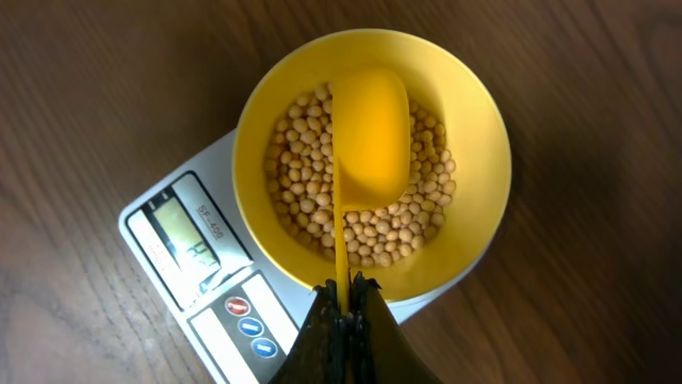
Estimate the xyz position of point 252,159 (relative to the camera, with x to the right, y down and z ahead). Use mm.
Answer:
(-40, -14, 160)

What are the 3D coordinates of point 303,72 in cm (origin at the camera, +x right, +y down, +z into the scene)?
(-1.6, -5.6, 16.4)

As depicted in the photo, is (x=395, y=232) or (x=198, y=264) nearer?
(x=395, y=232)

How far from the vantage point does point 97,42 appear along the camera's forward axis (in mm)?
238

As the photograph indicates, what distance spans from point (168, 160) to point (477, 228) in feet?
0.641

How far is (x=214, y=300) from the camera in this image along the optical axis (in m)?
0.205

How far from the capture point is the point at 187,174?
20.8 cm

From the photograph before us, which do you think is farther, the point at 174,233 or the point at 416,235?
the point at 174,233

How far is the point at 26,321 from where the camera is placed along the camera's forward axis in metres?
0.221

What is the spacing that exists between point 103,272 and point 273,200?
0.141 meters

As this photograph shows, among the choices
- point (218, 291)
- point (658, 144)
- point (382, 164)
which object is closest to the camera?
point (382, 164)

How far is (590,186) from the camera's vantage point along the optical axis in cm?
23.3

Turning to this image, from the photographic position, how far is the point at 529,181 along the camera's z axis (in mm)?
232

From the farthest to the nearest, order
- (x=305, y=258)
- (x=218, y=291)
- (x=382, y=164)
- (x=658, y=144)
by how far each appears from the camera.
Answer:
(x=658, y=144) → (x=218, y=291) → (x=305, y=258) → (x=382, y=164)

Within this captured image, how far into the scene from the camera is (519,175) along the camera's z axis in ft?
0.763

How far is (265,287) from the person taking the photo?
0.203 m

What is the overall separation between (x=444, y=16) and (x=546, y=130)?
0.106 m

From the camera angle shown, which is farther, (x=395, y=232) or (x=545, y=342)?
(x=545, y=342)

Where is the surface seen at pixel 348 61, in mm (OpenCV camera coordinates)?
(5, -62, 167)

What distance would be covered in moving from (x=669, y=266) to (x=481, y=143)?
18.7 centimetres

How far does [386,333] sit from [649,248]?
25.8 centimetres

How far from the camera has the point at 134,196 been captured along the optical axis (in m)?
0.229

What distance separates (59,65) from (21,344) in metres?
0.185
